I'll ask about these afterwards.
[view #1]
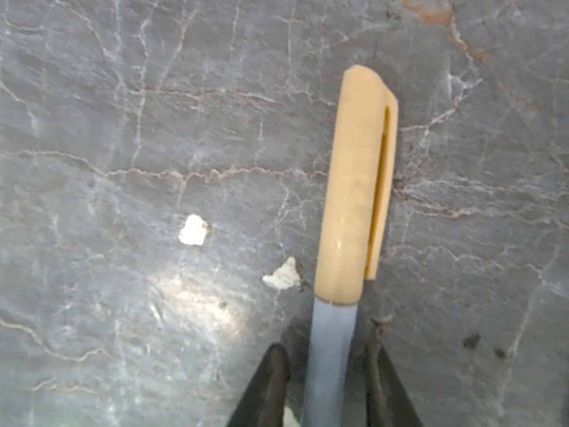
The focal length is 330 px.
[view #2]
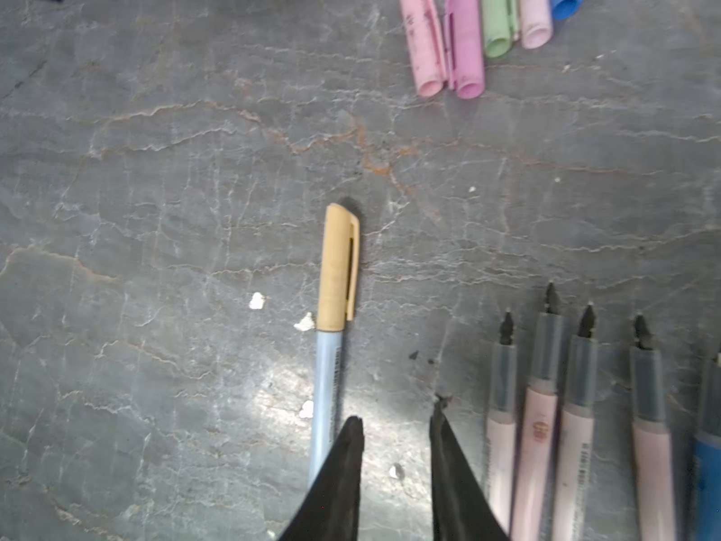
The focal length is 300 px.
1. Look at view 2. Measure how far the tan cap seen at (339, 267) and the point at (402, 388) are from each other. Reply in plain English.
~62mm
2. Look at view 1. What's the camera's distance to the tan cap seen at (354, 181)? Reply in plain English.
Estimated at 83mm.
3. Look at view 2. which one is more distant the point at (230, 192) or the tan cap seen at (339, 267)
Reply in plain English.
The more distant is the point at (230, 192).
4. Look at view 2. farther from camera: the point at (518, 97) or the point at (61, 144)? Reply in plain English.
the point at (61, 144)
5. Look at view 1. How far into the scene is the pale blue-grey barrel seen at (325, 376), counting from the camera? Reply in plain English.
That's 89mm.
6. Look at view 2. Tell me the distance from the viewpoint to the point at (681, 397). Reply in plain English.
121mm or so.
